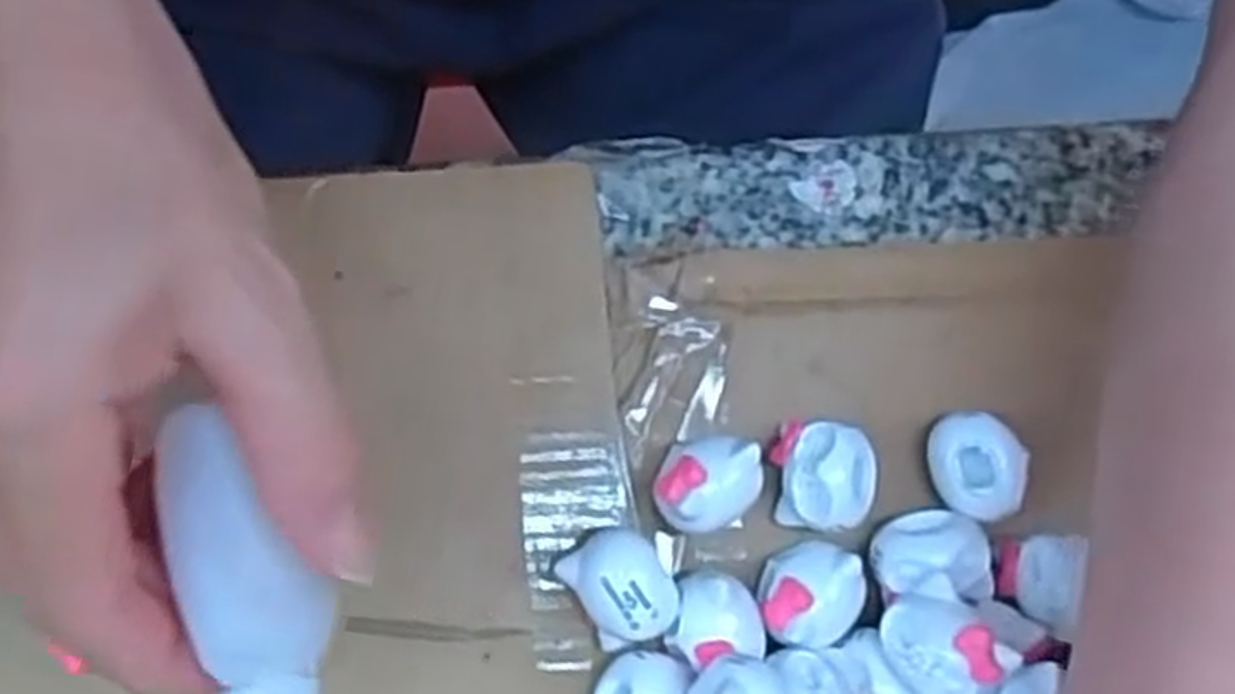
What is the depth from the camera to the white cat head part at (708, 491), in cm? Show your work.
Edge pixels: (652, 483), (764, 483)
Real size across the view ≈ 2.7 cm
Size in pixels = 764 - 652 = 112 px
Focal length ≈ 1210 px
Distance = focal length × real size / size in pixels = 1210 × 2.7 / 112 = 29.2 cm
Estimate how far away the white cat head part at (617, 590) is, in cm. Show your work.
Edge pixels: (591, 535), (656, 643)
Real size across the view ≈ 2.9 cm
Size in pixels = √((656 - 591)² + (643 - 535)²) = 126 px
Distance = focal length × real size / size in pixels = 1210 × 2.9 / 126 = 27.8 cm
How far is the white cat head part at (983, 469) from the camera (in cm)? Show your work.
Edge pixels: (980, 412), (980, 524)
Real size across the view ≈ 2.7 cm
Size in pixels = 524 - 412 = 112 px
Distance = focal length × real size / size in pixels = 1210 × 2.7 / 112 = 29.2 cm
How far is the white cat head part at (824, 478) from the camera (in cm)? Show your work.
Edge pixels: (824, 420), (824, 536)
Real size across the view ≈ 2.8 cm
Size in pixels = 536 - 420 = 116 px
Distance = focal length × real size / size in pixels = 1210 × 2.8 / 116 = 29.2 cm
